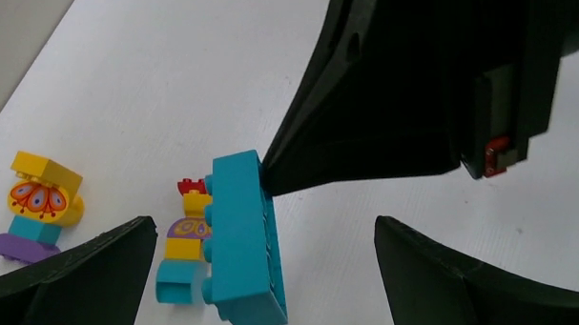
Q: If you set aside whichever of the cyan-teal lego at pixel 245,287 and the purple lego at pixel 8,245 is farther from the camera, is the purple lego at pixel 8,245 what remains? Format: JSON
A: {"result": "no"}
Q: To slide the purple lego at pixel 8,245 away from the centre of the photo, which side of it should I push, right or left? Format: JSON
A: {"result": "right"}
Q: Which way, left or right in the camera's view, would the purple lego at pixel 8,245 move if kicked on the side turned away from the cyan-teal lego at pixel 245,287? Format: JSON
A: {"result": "right"}
